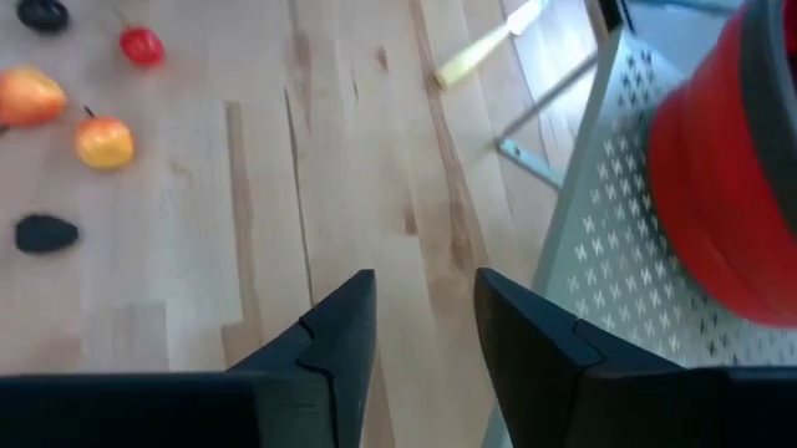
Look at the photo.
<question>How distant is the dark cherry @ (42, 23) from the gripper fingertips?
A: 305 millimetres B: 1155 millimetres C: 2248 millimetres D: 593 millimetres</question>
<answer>A</answer>
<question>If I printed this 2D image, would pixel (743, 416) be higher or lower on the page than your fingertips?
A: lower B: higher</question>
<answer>A</answer>
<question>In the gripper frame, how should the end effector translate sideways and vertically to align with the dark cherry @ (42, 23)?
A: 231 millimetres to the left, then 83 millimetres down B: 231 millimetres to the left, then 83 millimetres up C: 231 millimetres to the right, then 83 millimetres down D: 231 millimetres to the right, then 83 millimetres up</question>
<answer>B</answer>
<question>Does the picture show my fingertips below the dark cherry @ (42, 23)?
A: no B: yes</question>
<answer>B</answer>
